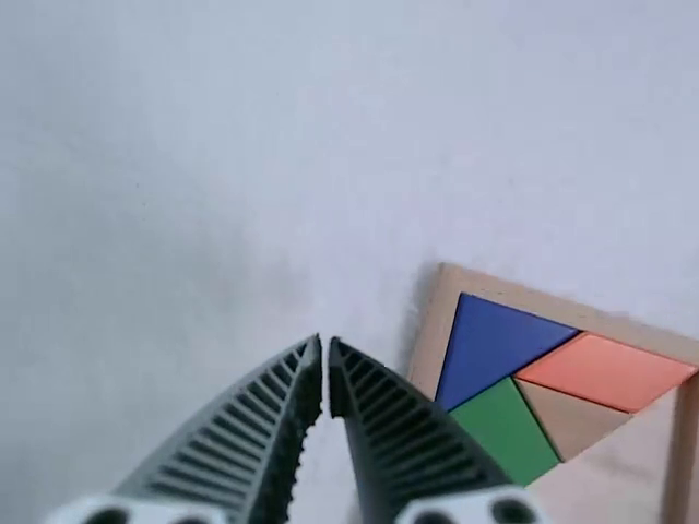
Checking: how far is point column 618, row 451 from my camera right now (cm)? 17.7 cm
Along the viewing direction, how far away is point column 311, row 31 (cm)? 19.1 cm
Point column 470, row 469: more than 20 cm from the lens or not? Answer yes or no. no
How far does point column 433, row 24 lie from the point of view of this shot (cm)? 19.7 cm
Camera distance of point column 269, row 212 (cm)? 17.7 cm
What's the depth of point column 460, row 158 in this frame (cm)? 18.9 cm
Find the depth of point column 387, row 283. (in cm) 17.8 cm
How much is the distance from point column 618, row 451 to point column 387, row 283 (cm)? 10.2 cm
